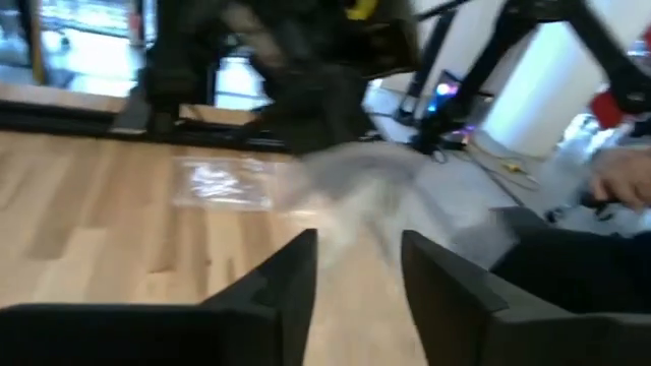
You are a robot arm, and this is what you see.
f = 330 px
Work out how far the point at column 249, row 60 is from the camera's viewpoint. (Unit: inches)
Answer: approximately 7.0 inches
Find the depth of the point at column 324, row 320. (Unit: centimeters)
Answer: approximately 42.7 centimeters
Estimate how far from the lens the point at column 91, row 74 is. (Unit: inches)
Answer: approximately 86.9 inches
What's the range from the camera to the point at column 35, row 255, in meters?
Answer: approximately 0.391 meters
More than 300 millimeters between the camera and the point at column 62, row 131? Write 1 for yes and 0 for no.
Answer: 1
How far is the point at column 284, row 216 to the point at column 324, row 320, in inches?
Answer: approximately 7.8 inches
